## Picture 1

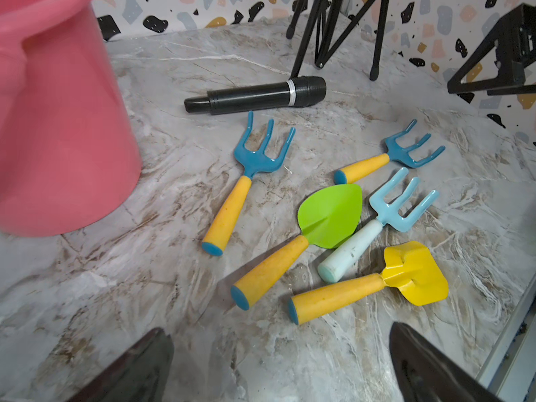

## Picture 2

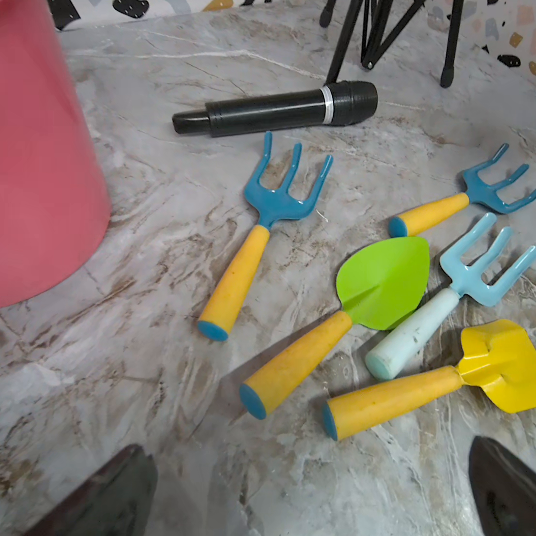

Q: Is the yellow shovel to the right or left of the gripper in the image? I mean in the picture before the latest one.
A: right
